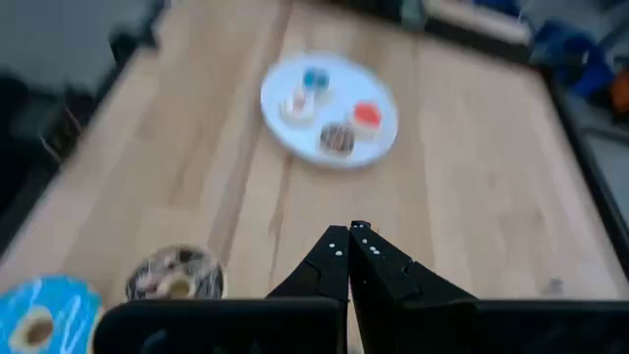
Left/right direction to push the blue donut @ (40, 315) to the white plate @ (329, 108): right.
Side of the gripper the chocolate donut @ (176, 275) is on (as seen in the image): left
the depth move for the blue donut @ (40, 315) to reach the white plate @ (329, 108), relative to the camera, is farther
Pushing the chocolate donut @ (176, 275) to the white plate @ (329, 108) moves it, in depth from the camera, farther
